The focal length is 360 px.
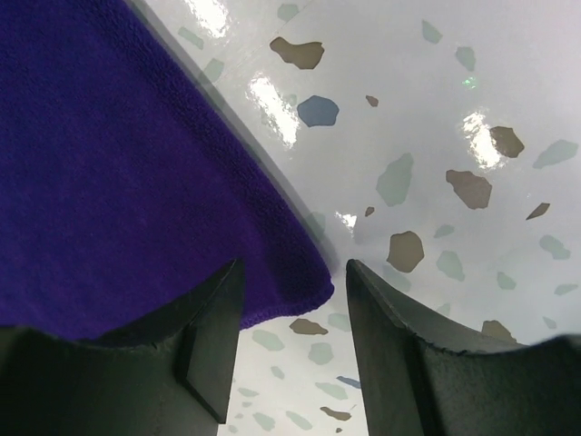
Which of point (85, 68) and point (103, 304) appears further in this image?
point (103, 304)

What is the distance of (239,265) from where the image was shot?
0.439 feet

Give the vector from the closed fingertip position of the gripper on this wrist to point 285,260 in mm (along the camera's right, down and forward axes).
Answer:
(-4, -1, 15)

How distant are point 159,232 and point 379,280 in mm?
114

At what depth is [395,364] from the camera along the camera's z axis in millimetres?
74

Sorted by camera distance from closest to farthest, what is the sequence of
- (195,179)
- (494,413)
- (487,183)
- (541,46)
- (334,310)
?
(494,413)
(541,46)
(487,183)
(195,179)
(334,310)

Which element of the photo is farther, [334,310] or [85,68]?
[334,310]

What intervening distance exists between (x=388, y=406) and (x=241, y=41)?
0.126 m

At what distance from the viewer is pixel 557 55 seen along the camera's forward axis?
11.1 centimetres

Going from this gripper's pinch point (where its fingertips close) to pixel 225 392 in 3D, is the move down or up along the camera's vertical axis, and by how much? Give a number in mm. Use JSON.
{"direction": "down", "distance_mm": 34}

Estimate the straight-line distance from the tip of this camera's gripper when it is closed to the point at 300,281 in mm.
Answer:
19

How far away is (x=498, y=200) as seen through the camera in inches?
5.38

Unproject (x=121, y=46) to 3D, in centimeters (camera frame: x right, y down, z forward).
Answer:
(-6.8, -6.8, 13.5)

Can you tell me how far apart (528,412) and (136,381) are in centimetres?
5.0

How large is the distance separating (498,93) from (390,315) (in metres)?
0.087

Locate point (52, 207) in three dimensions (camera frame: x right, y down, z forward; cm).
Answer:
(-12.7, -0.8, 18.3)

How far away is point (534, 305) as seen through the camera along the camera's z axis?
6.11 inches

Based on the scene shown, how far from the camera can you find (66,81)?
5.83 inches

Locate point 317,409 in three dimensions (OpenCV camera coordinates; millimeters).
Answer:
(12, 118, 226)

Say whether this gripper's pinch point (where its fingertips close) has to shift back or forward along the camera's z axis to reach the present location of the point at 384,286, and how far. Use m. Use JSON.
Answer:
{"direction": "back", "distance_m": 0.041}

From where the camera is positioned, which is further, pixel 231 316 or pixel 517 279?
pixel 517 279

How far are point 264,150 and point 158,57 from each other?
0.174 feet

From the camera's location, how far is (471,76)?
0.119m

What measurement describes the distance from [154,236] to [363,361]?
12.1 cm

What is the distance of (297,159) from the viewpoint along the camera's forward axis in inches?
5.80

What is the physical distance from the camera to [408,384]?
6.6 cm

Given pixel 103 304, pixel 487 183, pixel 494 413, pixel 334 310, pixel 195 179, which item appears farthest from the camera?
pixel 103 304
